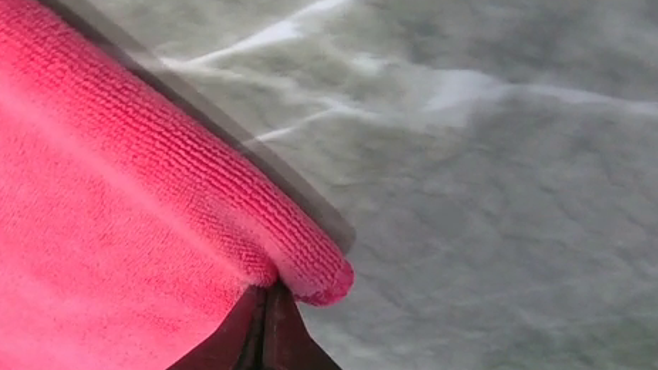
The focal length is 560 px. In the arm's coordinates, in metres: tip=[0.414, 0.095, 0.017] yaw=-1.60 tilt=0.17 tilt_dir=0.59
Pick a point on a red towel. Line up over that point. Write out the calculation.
Red towel: at (39, 229)
Where the gripper would land: (269, 290)
Gap right in the picture ~ -0.060 m
Gap up in the picture ~ 0.017 m
Picture right, in the arm's axes = (cos(yaw), sin(yaw)) = (cos(-1.60), sin(-1.60)) = (-0.029, -1.000)
Picture up, in the arm's axes = (-sin(yaw), cos(yaw)) = (1.000, -0.029)
Move = gap right * picture right + gap up * picture up = -0.060 * (-0.029, -1.000) + 0.017 * (1.000, -0.029) = (0.019, 0.060) m
Target = tip + move = (0.414, 0.095) + (0.019, 0.060) = (0.433, 0.155) m
Distance to move = sqrt(0.019**2 + 0.060**2) = 0.063 m
Lined up to begin with (within 0.02 m)? 0.063 >= 0.02, so no
